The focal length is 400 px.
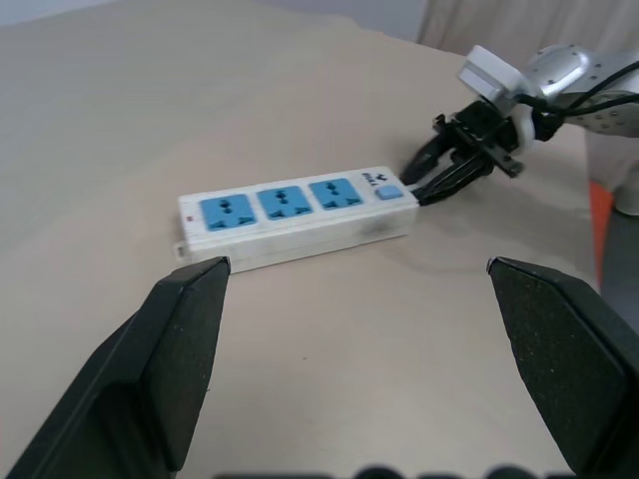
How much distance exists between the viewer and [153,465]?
0.066 meters

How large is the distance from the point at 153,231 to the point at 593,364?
0.999 feet

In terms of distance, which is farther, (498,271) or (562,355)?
(498,271)

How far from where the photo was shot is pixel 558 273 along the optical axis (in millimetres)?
80

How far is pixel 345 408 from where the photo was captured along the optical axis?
224 mm

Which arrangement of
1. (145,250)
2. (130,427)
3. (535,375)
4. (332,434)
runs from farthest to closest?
(145,250) → (332,434) → (535,375) → (130,427)

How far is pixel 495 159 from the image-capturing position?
32.9cm

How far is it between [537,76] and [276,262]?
0.912 feet

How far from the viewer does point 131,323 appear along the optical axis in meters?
0.067

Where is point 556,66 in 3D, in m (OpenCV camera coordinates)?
(0.205, -0.153, 0.337)

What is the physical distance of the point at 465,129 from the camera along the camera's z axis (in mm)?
337

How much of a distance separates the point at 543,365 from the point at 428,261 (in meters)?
0.243

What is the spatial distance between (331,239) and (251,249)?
0.210ft

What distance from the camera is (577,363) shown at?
6.8cm

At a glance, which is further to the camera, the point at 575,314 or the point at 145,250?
the point at 145,250

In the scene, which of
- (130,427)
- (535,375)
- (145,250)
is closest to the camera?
(130,427)

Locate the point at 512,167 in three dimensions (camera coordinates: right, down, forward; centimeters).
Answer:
(16.2, -6.3, 33.0)

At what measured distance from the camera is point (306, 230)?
288mm

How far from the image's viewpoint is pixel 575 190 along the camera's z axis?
42.1cm

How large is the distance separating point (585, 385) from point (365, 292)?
223mm

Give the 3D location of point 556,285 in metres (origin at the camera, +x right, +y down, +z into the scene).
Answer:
(0.045, 0.008, 0.075)

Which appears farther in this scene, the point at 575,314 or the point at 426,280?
the point at 426,280

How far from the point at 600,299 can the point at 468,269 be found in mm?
255
